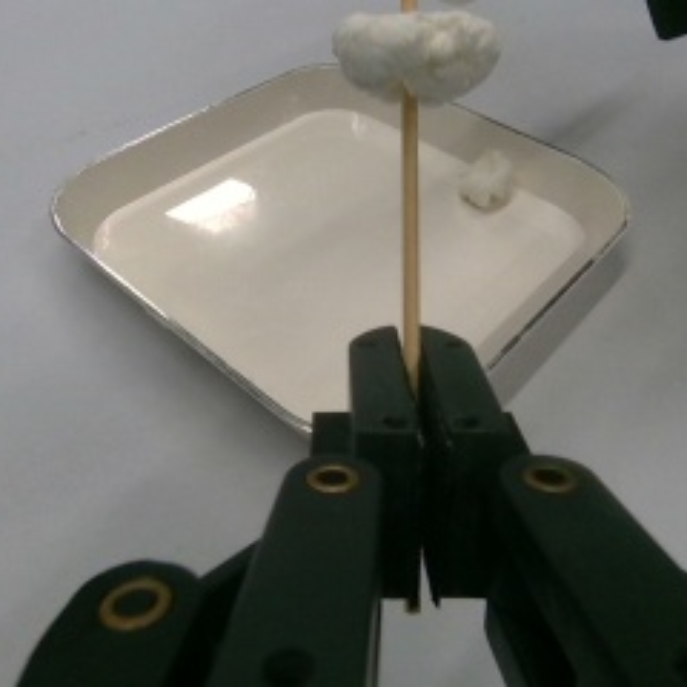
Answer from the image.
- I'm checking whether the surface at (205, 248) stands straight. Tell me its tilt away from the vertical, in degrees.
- 89°.
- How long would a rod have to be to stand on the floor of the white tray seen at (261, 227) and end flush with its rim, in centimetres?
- 1.6 cm.
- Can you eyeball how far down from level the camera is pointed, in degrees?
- 48°.
